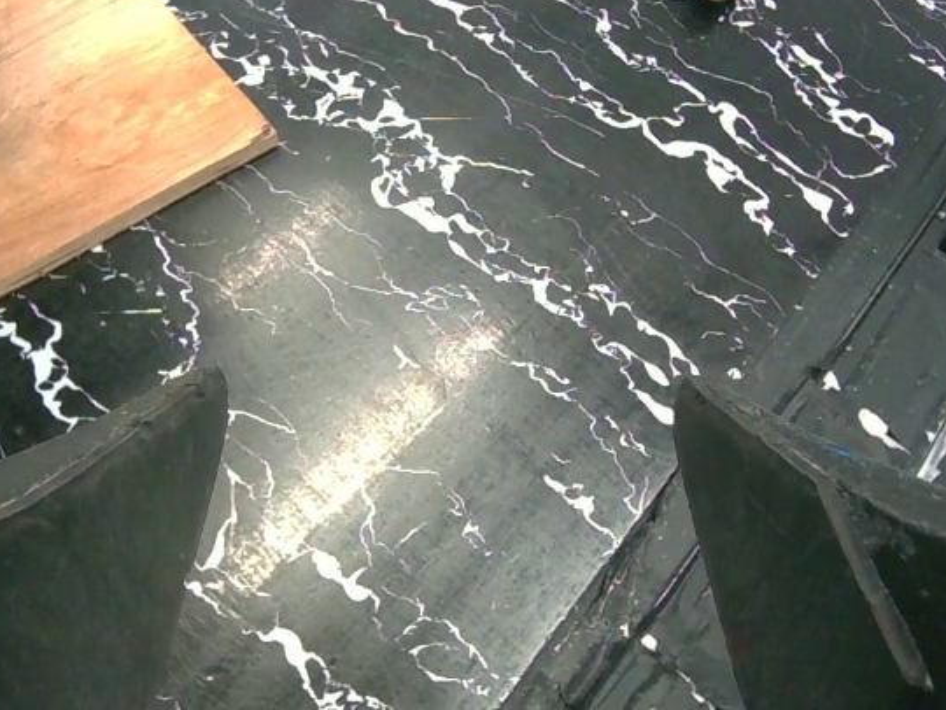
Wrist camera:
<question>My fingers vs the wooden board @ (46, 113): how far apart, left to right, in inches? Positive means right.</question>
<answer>-8.4</answer>
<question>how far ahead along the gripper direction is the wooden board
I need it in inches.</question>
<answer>9.6</answer>
